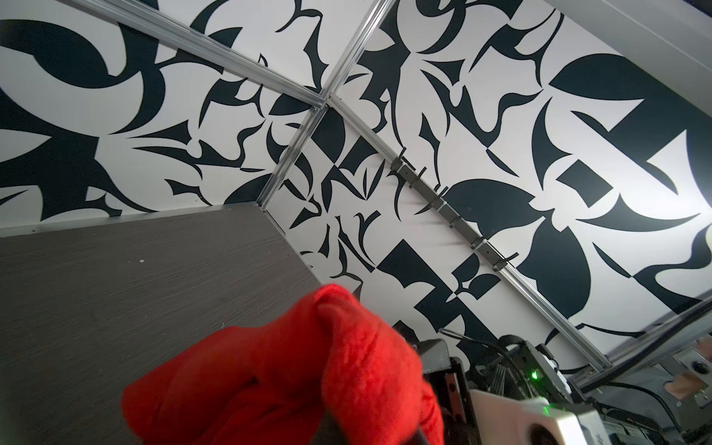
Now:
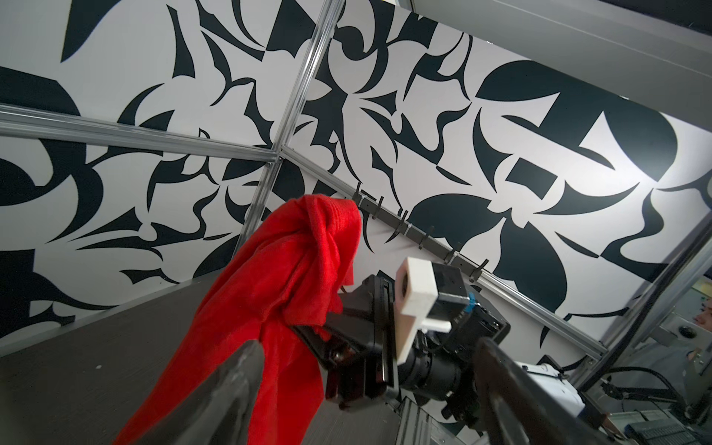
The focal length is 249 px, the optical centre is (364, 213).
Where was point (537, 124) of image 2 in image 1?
[608, 128]
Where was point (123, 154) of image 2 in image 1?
[188, 63]
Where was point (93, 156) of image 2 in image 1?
[162, 57]
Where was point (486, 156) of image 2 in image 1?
[542, 150]
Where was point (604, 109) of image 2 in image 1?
[687, 128]
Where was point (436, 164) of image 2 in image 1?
[487, 146]
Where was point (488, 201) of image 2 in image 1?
[532, 197]
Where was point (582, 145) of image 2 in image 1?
[650, 161]
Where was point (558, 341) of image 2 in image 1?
[564, 345]
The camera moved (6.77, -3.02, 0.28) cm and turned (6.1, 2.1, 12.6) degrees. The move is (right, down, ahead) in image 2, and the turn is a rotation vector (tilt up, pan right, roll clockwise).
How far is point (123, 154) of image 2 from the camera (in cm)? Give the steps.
Same point in image 1: (188, 63)
Lens distortion: small, but non-square pixels can throw off triangulation
Estimated depth ≈ 48.5 cm
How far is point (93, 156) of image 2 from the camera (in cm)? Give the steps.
Same point in image 1: (162, 57)
Lens distortion: small, but non-square pixels can throw off triangulation
Estimated depth ≈ 44.7 cm
